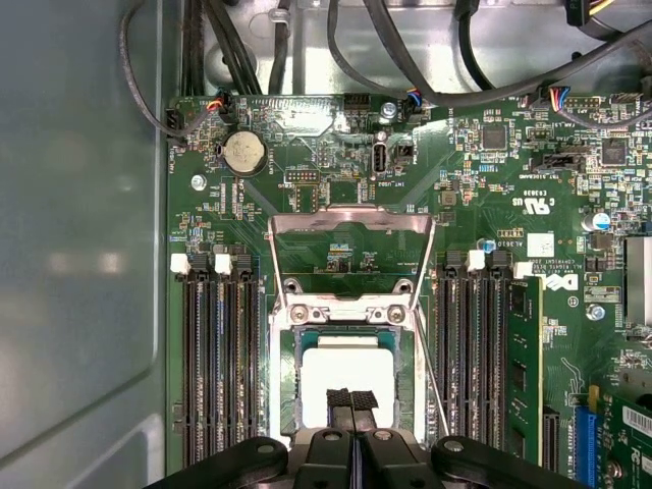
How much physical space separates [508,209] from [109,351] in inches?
7.43

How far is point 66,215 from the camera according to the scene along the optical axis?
13.2 centimetres

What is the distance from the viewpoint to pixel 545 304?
0.196 meters

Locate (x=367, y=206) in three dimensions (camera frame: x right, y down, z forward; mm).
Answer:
(20, -21, 196)

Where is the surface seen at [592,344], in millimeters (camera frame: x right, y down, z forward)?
(130, 47, 195)

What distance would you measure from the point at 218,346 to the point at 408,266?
101 millimetres

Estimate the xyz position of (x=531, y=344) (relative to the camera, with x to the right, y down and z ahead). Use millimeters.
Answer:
(87, 40, 170)

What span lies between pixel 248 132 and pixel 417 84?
0.082 m

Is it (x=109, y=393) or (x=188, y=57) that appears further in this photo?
(x=188, y=57)

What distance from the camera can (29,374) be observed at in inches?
4.53

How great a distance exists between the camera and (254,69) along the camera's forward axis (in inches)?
8.60

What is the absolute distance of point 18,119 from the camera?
0.369 feet

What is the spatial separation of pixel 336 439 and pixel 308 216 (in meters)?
0.111

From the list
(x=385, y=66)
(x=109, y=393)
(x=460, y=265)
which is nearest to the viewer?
(x=109, y=393)

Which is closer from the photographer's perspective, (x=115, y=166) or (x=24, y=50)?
(x=24, y=50)

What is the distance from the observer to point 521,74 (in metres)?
0.211

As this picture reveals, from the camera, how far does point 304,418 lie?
0.190 metres

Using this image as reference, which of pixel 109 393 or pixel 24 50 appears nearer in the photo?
pixel 24 50

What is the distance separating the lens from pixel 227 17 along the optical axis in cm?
21.0

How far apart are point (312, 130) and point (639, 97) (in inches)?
6.33

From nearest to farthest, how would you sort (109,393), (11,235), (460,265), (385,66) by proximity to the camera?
(11,235), (109,393), (460,265), (385,66)

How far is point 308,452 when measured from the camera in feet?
0.340

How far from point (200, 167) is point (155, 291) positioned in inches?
2.56
